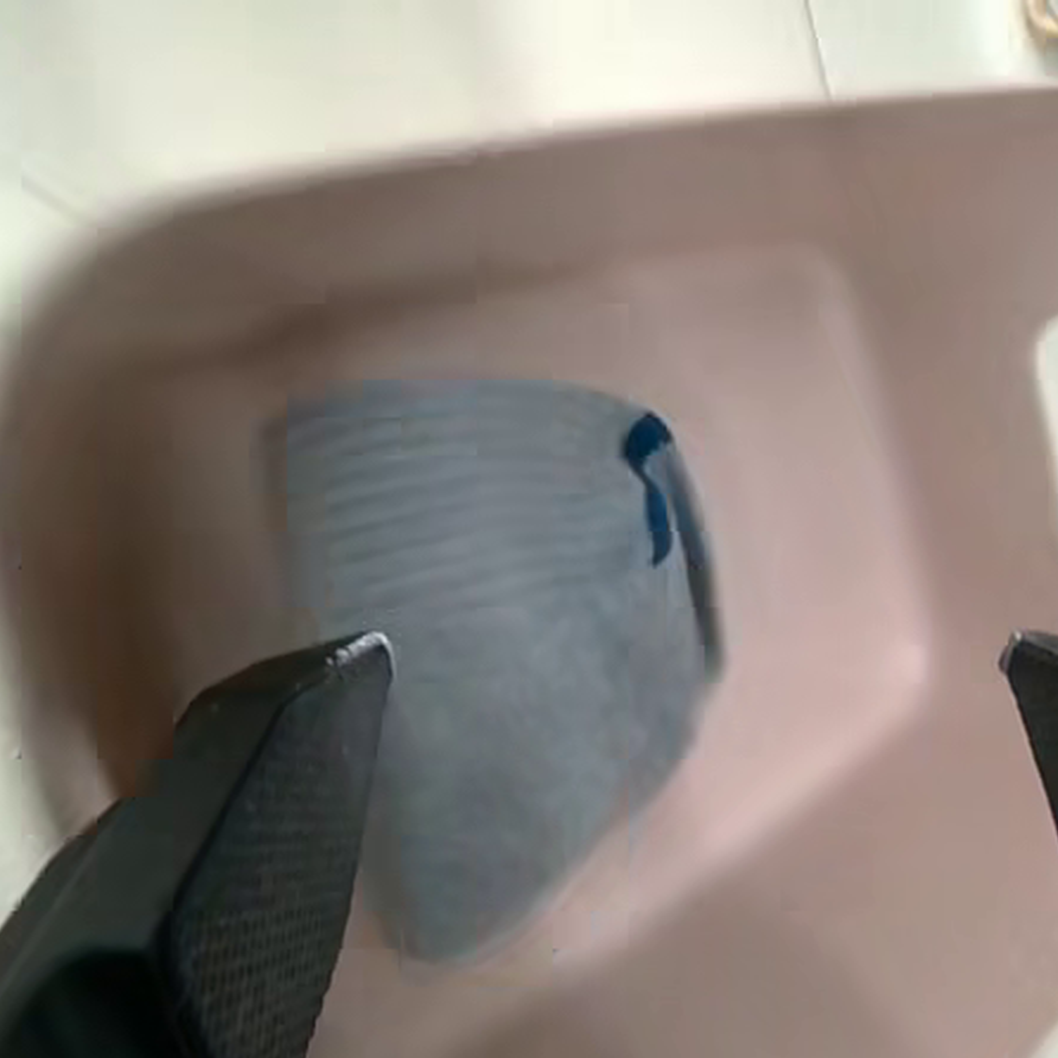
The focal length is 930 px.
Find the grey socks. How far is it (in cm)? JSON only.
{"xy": [504, 639], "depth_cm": 17.9}
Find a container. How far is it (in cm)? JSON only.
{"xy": [893, 449], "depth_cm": 26.9}
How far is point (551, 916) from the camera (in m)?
0.197
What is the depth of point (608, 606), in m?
0.199
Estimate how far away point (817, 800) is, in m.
0.243
